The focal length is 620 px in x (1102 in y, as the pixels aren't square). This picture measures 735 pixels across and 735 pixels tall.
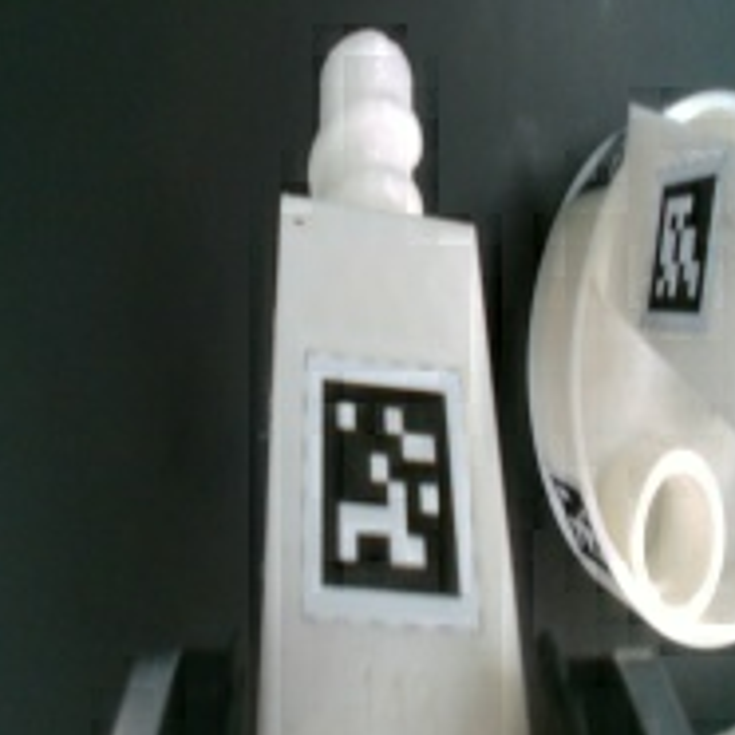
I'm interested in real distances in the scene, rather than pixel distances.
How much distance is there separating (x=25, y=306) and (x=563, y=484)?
17.5 centimetres

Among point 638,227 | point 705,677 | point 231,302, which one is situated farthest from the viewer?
point 705,677

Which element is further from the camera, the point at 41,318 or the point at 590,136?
the point at 590,136

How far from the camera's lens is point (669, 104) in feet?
0.752

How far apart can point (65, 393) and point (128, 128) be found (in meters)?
0.051

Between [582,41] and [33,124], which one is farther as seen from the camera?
[582,41]

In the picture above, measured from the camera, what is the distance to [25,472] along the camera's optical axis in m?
0.195

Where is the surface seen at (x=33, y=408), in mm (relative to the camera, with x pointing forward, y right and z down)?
(195, -105, 7)

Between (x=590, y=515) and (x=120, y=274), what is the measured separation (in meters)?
0.154

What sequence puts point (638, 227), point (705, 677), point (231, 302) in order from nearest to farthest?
point (638, 227), point (231, 302), point (705, 677)

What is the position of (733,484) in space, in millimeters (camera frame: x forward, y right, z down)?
(222, 127, 23)

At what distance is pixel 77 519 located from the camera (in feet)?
0.650

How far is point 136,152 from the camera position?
0.197 metres

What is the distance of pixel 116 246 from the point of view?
19.7 centimetres

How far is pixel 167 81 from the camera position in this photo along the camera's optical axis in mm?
198

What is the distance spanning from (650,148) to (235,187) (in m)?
0.125

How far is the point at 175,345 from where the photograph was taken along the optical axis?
202 mm

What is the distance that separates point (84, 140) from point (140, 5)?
0.030 meters

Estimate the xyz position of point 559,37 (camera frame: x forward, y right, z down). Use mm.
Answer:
(221, 67, -65)

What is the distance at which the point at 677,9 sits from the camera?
22.9 centimetres

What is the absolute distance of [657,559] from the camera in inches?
8.52

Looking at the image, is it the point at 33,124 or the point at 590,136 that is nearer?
the point at 33,124
